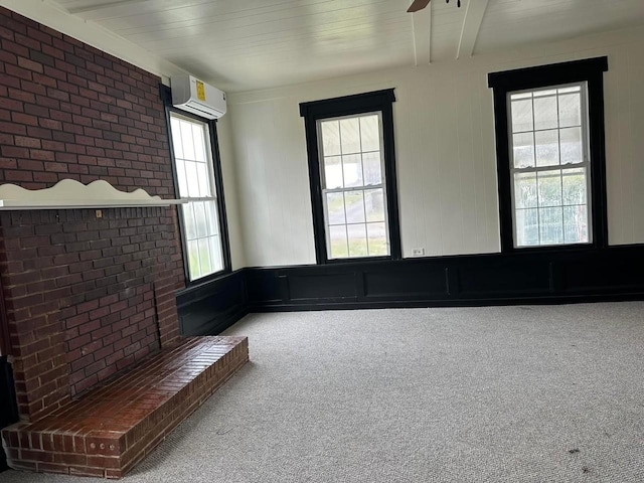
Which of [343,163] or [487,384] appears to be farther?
[343,163]

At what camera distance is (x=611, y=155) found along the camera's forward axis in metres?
4.57

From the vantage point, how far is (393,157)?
16.5ft

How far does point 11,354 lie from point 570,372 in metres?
3.63

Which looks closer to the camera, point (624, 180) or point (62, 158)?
point (62, 158)

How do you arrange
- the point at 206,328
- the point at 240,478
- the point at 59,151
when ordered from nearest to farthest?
the point at 240,478 < the point at 59,151 < the point at 206,328

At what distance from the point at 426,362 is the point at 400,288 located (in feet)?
5.84

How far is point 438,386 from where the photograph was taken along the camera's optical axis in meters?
2.99

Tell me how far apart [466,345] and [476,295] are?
1380 mm

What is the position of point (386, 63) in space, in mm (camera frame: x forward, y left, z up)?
(4734, -730, 1999)

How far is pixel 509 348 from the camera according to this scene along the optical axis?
3592 mm

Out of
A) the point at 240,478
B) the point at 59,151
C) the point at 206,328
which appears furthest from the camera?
the point at 206,328

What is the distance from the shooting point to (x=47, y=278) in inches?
103

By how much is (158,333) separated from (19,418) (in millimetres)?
1263

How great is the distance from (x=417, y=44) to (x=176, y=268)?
10.6 ft

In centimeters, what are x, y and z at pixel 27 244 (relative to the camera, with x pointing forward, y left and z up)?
(250, 175, -1)

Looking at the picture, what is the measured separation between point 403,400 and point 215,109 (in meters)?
3.52

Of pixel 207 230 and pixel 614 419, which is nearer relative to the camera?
pixel 614 419

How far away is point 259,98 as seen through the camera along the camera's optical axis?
5.30 meters

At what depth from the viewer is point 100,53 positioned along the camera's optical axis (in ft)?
10.8

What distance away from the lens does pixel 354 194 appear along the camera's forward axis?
17.2 feet

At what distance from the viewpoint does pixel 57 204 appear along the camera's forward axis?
97.0 inches

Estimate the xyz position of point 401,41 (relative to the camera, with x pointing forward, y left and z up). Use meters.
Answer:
(4.09, -0.78, 1.94)
